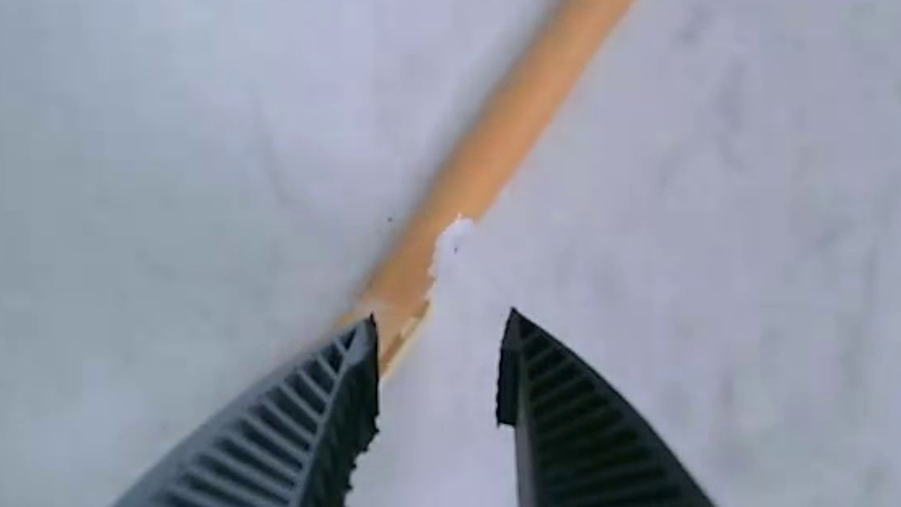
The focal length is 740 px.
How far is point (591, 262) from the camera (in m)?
0.147
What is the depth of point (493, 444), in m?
0.154
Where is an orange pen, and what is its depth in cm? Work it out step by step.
Pixel: (537, 104)
Edges: (477, 118), (529, 152)
Size in the image = √((529 - 477)² + (152 - 118)²) = 62 px
True size ≈ 1.2 cm
Distance from the camera = focal length × true size / size in the image = 740 × 1.2 / 62 = 14.3 cm
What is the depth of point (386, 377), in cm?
15.2
